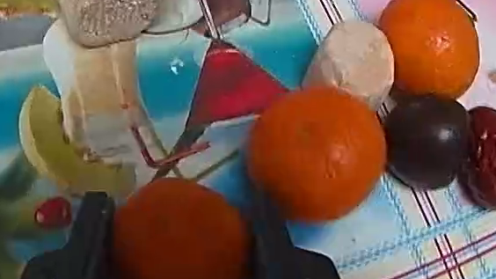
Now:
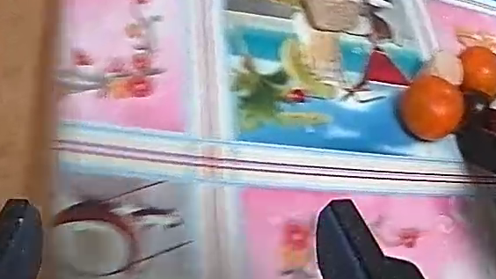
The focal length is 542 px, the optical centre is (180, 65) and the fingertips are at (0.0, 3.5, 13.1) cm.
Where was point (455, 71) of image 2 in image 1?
[373, 64]
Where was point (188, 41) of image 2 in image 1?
out of view
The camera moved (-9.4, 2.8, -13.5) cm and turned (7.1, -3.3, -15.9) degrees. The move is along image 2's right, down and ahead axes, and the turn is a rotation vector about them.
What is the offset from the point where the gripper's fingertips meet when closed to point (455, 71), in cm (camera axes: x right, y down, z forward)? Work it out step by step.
In image 1: (373, 64)
Lens distortion: large, but it has little effect on this depth
With the camera's turn undone = (373, 64) rotated by (-7.1, 3.3, 15.9) degrees = (395, 191)
Disparity in y = 191 − 71 = 120 px
Pixels from centre = 191 − 65 = 126 px
Depth = (focal length × move down − pixels from centre × move ahead) / disparity = (542 × 2.8 − 126 × (-13.5)) / 120 = (1517.6 − (-1701)) / 120 = 3218.6 / 120 = 26.8 cm
Right of the camera ≈ 14.9 cm
Down from the camera ≈ 0.3 cm
Offset = (right, down, depth) − fingertips = (14.9, 0.3, 26.8) − (0.0, 3.5, 13.1) = (14.9, -3.2, 13.7) cm
If I closed now, would that point be between the fingertips? no
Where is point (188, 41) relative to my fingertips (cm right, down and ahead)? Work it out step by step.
In image 1: out of view, so can't triangulate
Estimated depth ≈ 26.7 cm
Right of the camera = (x − centre x) × depth / focal length = (188 − 180) × 26.7 / 542 = 0.4 cm
Down from the camera = (y − centre y) × depth / focal length = (41 − 65) × 26.7 / 542 = -1.2 cm
Offset = (right, down, depth) − fingertips = (0.4, -1.2, 26.7) − (0.0, 3.5, 13.1) = (0.4, -4.7, 13.6) cm
If I closed now, would that point be between the fingertips? no
